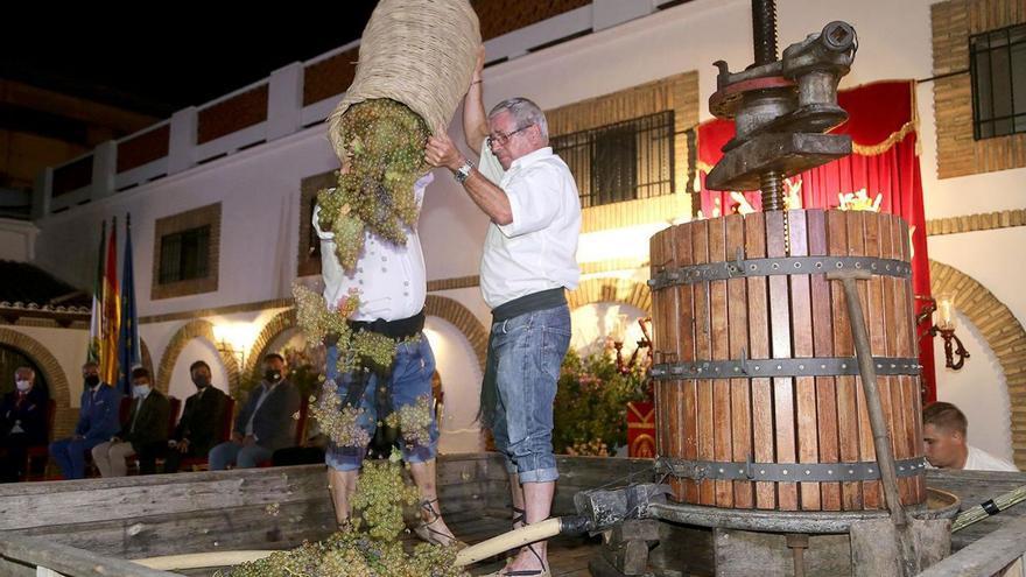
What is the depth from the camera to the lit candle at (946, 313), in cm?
646.5
